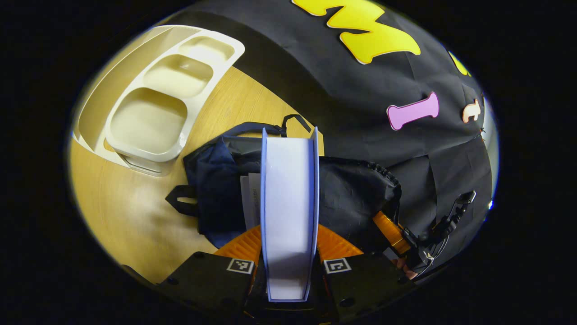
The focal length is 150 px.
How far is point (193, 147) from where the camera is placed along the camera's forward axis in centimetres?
24.7

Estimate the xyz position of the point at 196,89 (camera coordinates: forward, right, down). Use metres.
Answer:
(0.124, -0.111, -0.103)

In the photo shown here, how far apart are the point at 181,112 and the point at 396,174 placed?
793 mm

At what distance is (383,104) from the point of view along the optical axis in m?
0.381

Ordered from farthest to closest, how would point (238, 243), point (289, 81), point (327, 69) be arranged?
1. point (289, 81)
2. point (327, 69)
3. point (238, 243)

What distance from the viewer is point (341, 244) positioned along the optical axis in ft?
0.313

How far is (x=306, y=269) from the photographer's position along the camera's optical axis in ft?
0.305

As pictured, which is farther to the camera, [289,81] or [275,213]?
[289,81]

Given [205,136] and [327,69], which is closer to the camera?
[205,136]

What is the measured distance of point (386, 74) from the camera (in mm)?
275

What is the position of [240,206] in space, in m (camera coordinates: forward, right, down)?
(0.264, -0.097, 0.097)

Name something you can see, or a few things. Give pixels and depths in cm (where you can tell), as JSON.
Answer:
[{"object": "cream plastic bookshelf", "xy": [148, 119]}, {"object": "pale wooden table", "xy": [135, 212]}, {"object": "dark blue cloth schoolbag", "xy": [216, 180], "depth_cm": 23.7}]

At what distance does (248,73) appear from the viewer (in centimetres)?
38.9

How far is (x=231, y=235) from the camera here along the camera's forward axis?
236 millimetres

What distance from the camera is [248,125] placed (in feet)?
1.099

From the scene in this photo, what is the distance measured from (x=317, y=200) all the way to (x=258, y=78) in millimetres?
502

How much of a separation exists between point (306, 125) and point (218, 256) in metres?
0.598

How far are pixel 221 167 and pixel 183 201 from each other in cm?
10.5
